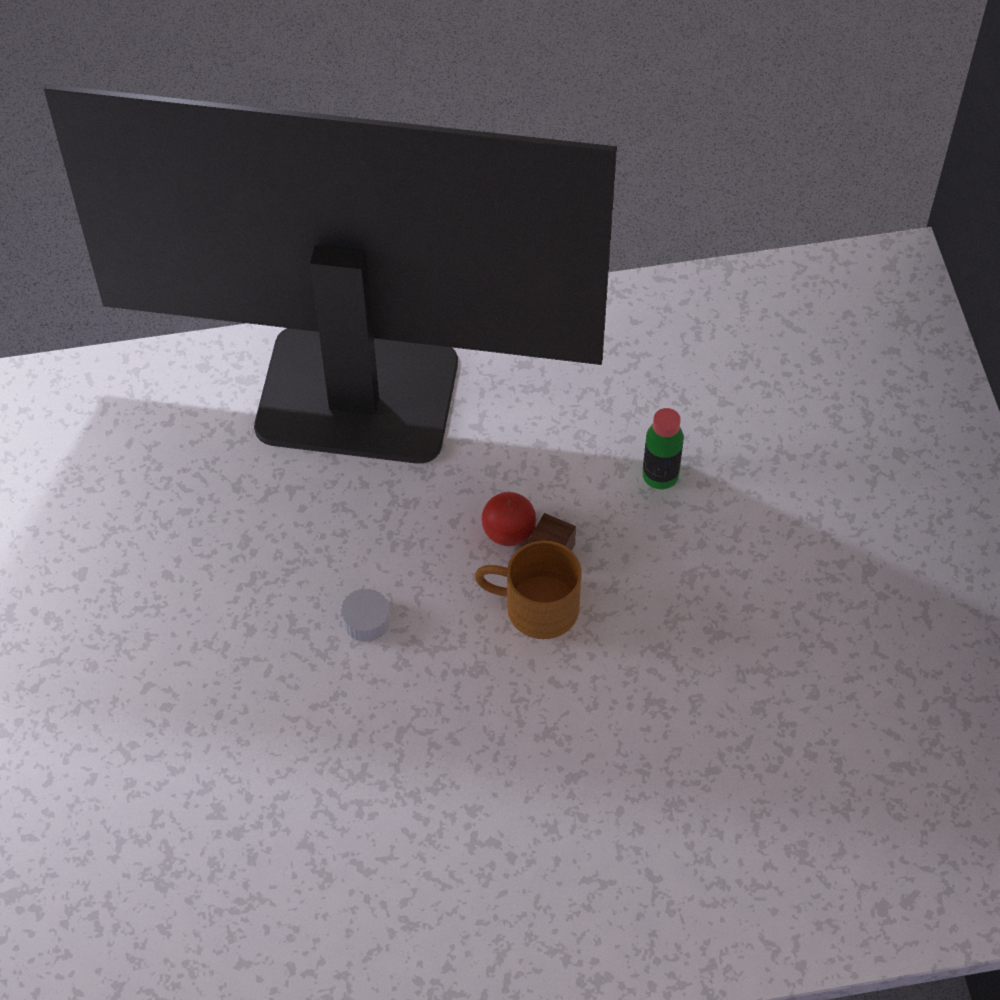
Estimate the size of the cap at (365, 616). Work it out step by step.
Real span ≈ 5.6 cm
Opposite edges: (362, 589), (369, 640)
Span in the image = sqrt((369 - 362)^2 + (640 - 589)^2) = 51 px
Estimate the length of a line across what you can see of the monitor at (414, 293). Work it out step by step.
Real span ≈ 56.8 cm
Opposite edges: (90, 258), (605, 314)
Span in the image = sqrt((605 - 90)^2 + (314 - 258)^2) = 518 px
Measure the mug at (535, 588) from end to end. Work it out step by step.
Real span ≈ 10.4 cm
Opposite edges: (517, 550), (559, 635)
Span in the image = sqrt((559 - 517)^2 + (635 - 550)^2) = 95 px
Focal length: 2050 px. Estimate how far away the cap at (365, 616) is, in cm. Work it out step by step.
Depth = focal length * real span / span in the image = 2050 * 5.6 / 51 = 225.1 cm
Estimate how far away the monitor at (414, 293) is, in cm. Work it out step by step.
Depth = focal length * real span / span in the image = 2050 * 56.8 / 518 = 224.8 cm
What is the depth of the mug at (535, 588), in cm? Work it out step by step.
Depth = focal length * real span / span in the image = 2050 * 10.4 / 95 = 224.4 cm
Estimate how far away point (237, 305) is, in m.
2.288
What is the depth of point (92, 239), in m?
2.224
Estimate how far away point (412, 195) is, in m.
2.083
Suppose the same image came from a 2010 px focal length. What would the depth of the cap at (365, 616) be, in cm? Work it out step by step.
Depth = focal length * real span / span in the image = 2010 * 5.6 / 51 = 220.7 cm
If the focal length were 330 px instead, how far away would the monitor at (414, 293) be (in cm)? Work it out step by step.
Depth = focal length * real span / span in the image = 330 * 56.8 / 518 = 36.2 cm
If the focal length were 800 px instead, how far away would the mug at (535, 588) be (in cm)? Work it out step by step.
Depth = focal length * real span / span in the image = 800 * 10.4 / 95 = 87.6 cm
